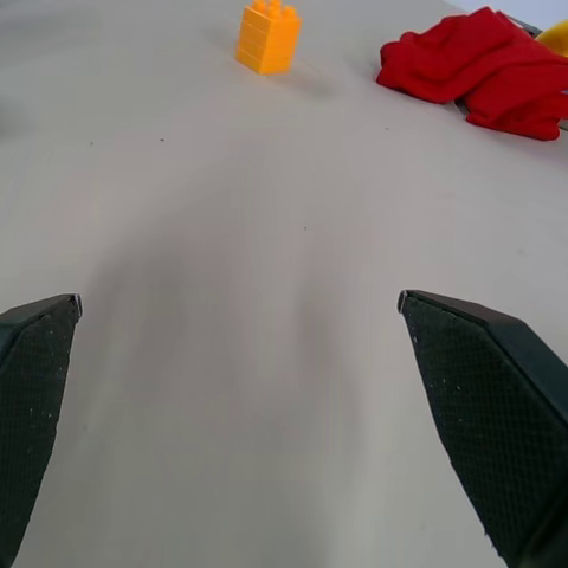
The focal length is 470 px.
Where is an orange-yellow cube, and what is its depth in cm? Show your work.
Location: (269, 32)
Edges: (241, 30), (295, 42)
Apparent size = √((295 − 241)² + (42 − 30)²) = 55 px
Physical size ≈ 4.1 cm
Depth = focal length × physical size ÷ apparent size = 470 × 4.1 ÷ 55 = 35.0 cm
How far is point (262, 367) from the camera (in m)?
0.16
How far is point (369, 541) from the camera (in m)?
0.12
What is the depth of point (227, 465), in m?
0.13
